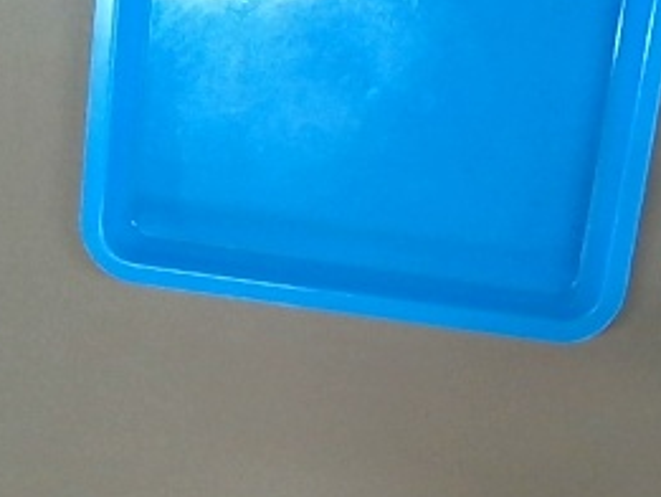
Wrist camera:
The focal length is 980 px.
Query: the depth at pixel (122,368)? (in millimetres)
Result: 658 millimetres or so.
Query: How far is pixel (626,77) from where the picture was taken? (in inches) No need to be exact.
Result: The camera is 23 inches from pixel (626,77).
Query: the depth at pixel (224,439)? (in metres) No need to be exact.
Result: Estimated at 0.66 metres.
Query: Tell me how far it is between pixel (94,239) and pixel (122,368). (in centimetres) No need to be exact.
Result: Approximately 10 centimetres.
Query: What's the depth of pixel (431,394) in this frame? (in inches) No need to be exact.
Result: I'd estimate 25 inches.
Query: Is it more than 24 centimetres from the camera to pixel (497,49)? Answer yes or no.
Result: Yes.
